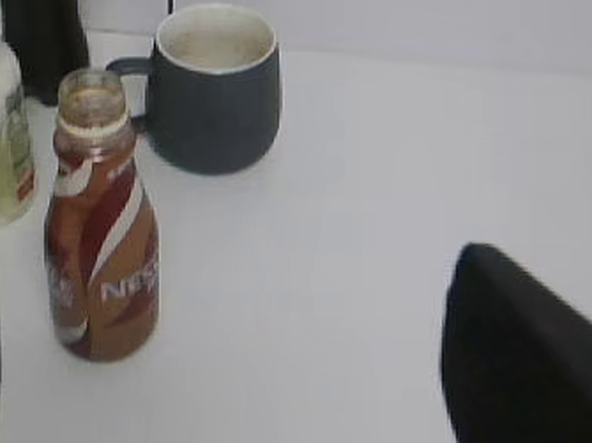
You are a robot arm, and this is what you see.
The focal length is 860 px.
So which is further, the spot at 136,355 or the spot at 497,419?
The spot at 136,355
Report the depth value at the spot at 447,196.
558 mm
I want to know how far the spot at 280,198 is from the camera.
543 mm
Farther one, the spot at 433,57 or the spot at 575,195?
The spot at 433,57
Estimate the distance from the camera to the spot at 237,360.
456 mm
